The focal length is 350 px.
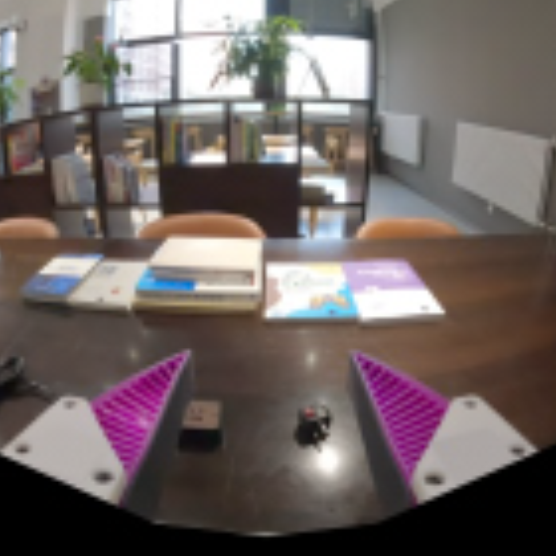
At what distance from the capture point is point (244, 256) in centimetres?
77.3

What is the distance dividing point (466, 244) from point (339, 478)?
949 millimetres

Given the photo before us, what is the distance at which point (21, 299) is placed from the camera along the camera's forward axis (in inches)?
27.82

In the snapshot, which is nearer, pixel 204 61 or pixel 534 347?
pixel 534 347

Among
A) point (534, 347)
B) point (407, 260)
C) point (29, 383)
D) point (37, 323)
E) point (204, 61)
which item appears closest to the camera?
point (29, 383)

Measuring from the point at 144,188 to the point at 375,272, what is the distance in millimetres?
1884

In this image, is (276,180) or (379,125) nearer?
(276,180)

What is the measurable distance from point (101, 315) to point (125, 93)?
625.7cm

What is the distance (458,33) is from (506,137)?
1.48 m

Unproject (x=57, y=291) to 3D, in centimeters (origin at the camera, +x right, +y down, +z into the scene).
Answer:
(-52.0, 5.3, 70.8)

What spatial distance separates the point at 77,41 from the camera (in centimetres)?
443.7

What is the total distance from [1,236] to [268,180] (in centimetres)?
133.5

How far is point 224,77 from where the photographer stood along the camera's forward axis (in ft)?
5.73

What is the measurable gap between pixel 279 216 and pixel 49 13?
6.39 meters

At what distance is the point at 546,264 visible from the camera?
2.965 ft

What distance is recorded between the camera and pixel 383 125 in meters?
5.31

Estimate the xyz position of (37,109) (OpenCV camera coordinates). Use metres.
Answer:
(-4.543, -2.962, 4.764)

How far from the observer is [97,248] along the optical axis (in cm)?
100.8

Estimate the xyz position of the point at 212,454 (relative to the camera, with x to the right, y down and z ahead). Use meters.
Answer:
(-0.085, 0.246, 0.425)

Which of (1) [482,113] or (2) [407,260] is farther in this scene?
(1) [482,113]

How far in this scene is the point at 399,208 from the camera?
4154mm

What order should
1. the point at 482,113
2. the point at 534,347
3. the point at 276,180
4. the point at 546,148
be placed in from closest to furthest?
the point at 534,347, the point at 276,180, the point at 546,148, the point at 482,113

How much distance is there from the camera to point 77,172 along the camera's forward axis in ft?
6.16
